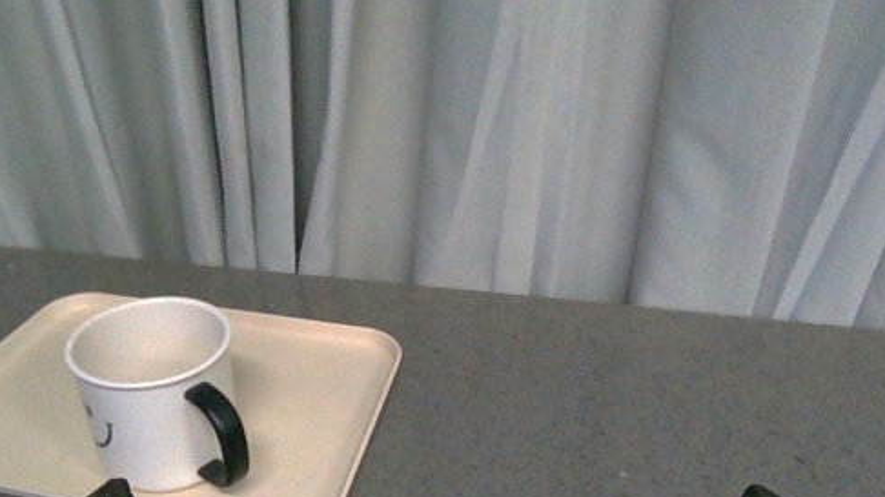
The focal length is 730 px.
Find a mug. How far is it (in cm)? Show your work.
Location: (150, 359)
Edges: (141, 301), (169, 490)
Span in pixels = sqrt((169 - 141)^2 + (490 - 301)^2) = 191 px
Real span ≈ 12.2 cm
Distance from the camera = focal length * real span / span in pixels = 730 * 12.2 / 191 = 46.6 cm
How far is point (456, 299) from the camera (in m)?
0.66
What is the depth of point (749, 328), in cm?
61.0
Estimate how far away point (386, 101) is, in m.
0.60
